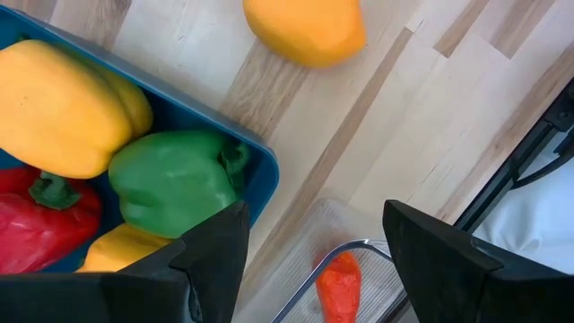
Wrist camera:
Sideways distance, fingertips to the blue tray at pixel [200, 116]? Use centimetres. Use a full sentence.
Measured left/right from the fingertips, the blue tray sits 6.1 cm left.
How far ahead of the fingertips is the blue tray, measured along the gripper's pointing direction? Use centimetres. Use a full sentence.
The axial distance from the jaws to the blue tray is 6.9 cm.
How much further along its pointing direction must the tool tip go to reach the level of the green pepper at pixel [176, 170]? Use centimetres. Use a full sentence.
The forward distance from the fingertips along the tool axis to the green pepper at pixel [176, 170] is 6.4 cm.
Compute the distance between the fingertips and the red pepper at pixel [337, 283]. Use centimetres. Use a full sentence.
Distance from the claw tips to the red pepper at pixel [337, 283] is estimated at 16.2 cm.
For the green pepper at pixel [176, 170], what's the left/right correction for the gripper? Use centimetres. Use a full sentence.
Taken left-right from the claw, the green pepper at pixel [176, 170] is located 7.8 cm left.
